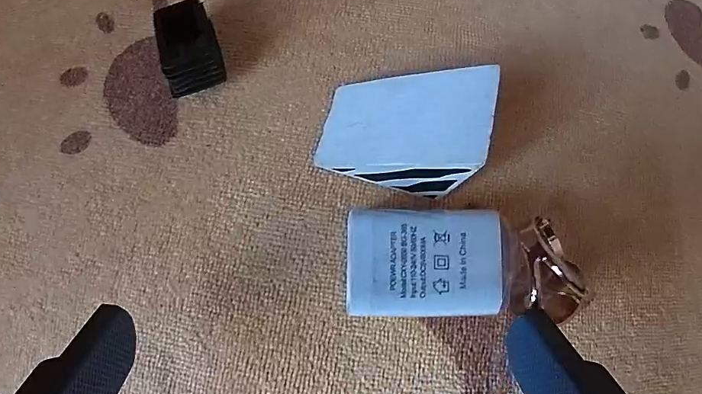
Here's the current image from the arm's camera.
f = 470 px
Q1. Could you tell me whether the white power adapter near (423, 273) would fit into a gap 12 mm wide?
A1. Nope

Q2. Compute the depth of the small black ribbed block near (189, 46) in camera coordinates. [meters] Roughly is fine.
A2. 0.14 m

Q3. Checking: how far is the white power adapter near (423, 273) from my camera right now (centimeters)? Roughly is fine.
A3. 12 cm

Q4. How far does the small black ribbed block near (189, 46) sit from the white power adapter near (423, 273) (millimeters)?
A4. 97 mm

